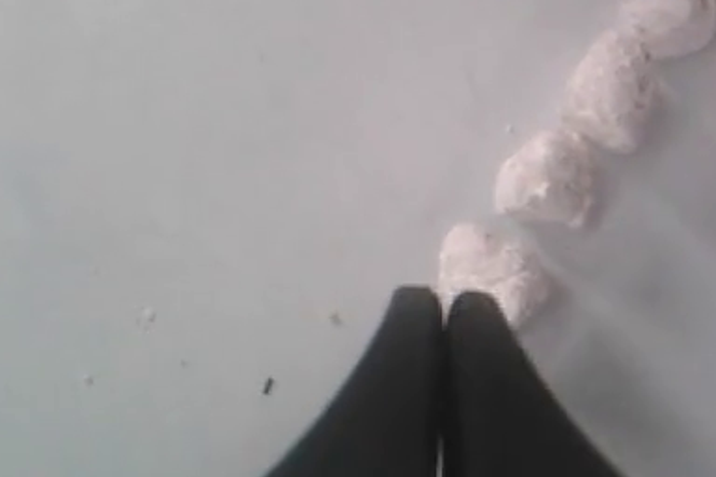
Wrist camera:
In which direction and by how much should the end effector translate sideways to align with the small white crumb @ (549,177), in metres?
0.019 metres right.
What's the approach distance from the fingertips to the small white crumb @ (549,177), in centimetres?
4.6 centimetres.
